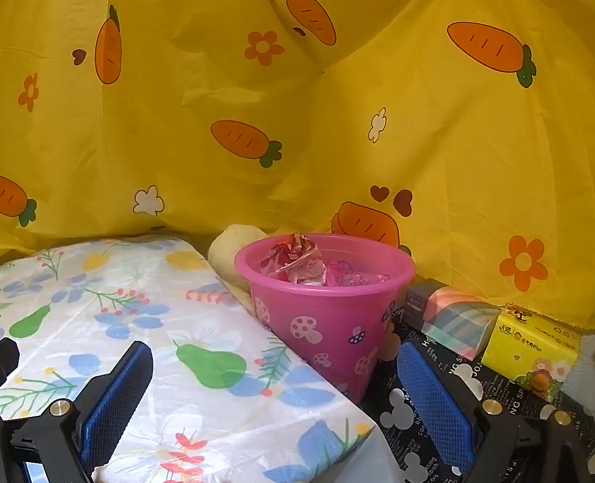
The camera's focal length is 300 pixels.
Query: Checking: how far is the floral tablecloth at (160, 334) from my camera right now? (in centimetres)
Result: Estimated at 32.0 centimetres.
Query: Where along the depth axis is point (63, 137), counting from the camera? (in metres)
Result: Its depth is about 0.394 metres.
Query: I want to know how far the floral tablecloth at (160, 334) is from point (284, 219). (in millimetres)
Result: Looks like 471 millimetres.
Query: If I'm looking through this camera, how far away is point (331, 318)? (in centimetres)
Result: Estimated at 31.1 centimetres.
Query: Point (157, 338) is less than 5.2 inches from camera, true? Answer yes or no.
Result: No
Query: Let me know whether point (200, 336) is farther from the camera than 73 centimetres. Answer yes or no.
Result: No
